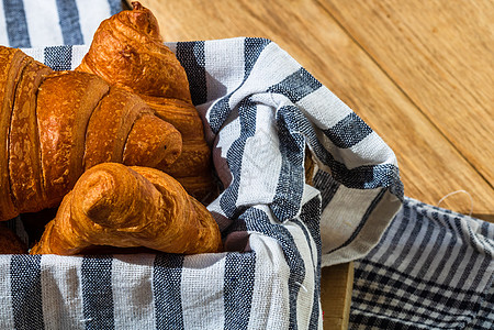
the depth at the croissant located at (128, 216)?

46.1 cm

